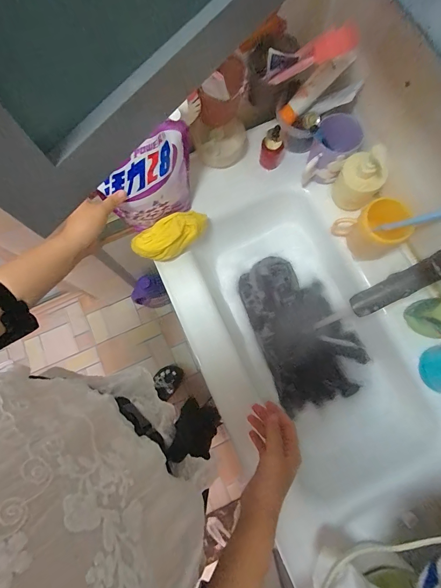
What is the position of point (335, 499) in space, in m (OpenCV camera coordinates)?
(0.209, 0.373, 0.557)

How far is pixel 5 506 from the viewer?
17.3 cm

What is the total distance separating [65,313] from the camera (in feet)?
4.86

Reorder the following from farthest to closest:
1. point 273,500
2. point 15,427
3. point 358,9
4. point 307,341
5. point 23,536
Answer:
point 307,341 → point 358,9 → point 273,500 → point 15,427 → point 23,536

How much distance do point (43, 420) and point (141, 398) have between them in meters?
0.22

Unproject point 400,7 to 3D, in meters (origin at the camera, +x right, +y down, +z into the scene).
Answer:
(0.254, -0.405, 0.434)

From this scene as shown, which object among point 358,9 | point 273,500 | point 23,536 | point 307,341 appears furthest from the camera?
point 307,341

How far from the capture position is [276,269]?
70.3cm

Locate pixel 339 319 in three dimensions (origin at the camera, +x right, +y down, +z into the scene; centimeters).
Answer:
(26.7, 5.7, 69.0)

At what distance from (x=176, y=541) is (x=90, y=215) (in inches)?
16.73

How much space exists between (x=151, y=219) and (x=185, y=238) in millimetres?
78

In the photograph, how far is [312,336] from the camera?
67.2 centimetres

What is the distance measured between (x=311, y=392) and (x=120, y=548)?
20.66 inches

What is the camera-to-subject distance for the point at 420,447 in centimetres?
57.3

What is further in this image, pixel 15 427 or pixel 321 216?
pixel 321 216

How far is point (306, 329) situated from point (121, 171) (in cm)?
48.1

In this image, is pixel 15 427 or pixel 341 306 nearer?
pixel 15 427

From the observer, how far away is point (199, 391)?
1340 millimetres

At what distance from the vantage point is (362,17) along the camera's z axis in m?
0.49

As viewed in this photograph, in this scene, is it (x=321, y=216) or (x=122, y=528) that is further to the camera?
(x=321, y=216)

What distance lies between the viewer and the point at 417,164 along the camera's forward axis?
1.788ft

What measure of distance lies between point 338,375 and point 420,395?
16.1cm

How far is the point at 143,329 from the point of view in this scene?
1480 mm
